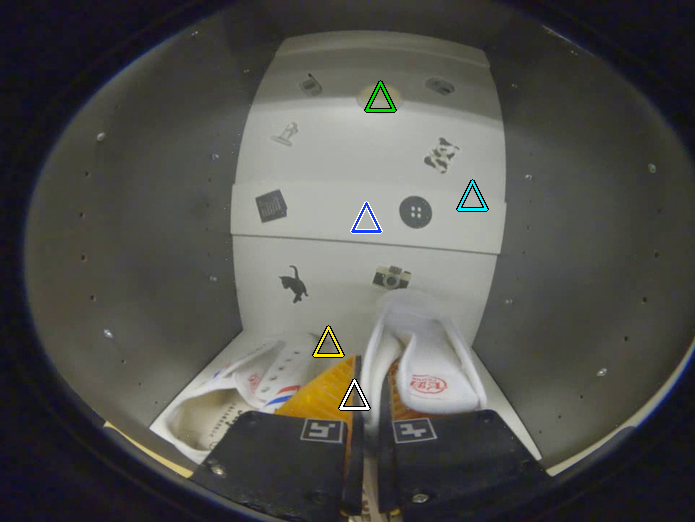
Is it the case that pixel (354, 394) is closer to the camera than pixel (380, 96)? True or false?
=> true
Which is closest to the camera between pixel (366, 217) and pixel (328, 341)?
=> pixel (366, 217)
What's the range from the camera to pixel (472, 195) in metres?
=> 0.248 meters
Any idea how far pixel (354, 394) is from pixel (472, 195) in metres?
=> 0.267 meters
